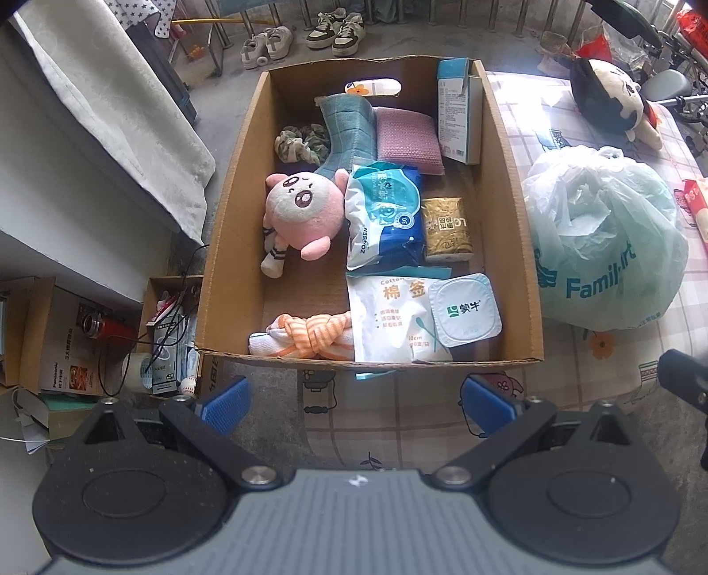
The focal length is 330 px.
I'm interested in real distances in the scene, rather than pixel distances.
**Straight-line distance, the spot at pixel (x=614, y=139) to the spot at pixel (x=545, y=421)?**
Looks like 581 millimetres.

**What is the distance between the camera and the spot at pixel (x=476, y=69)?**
298 millimetres from the camera.

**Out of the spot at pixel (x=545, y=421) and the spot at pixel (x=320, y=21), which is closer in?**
It's the spot at pixel (x=545, y=421).

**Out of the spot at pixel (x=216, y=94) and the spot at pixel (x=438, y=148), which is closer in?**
The closer one is the spot at pixel (x=438, y=148).

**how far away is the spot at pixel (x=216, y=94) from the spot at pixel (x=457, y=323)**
approx 1574 millimetres

